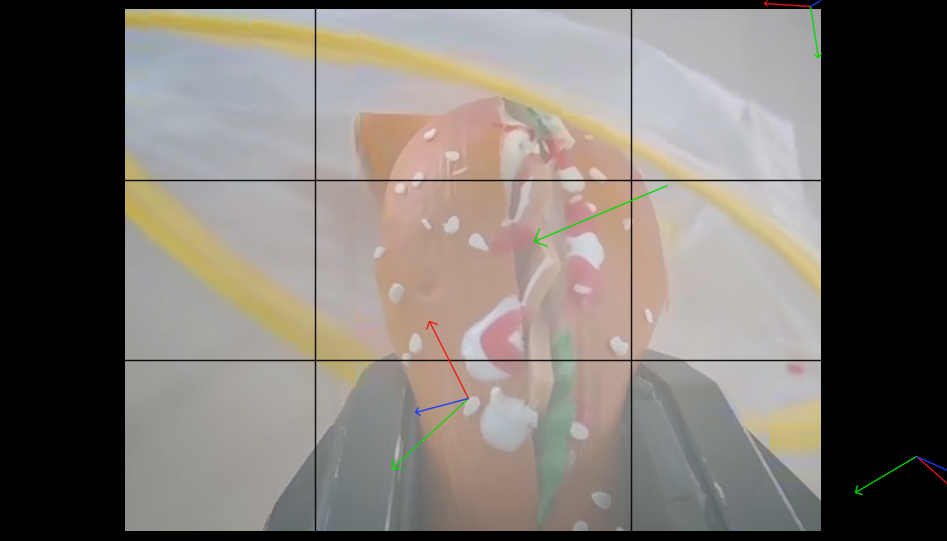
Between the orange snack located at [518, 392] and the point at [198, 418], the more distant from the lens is the point at [198, 418].
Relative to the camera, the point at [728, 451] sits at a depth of 6.3 centimeters.
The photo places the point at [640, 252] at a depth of 8.1 centimeters.
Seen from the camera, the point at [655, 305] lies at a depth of 7.9 centimeters.
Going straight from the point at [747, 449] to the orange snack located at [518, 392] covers 2.4 centimeters.
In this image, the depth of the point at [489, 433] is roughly 6.6 centimeters.
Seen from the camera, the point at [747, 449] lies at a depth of 6.4 centimeters.
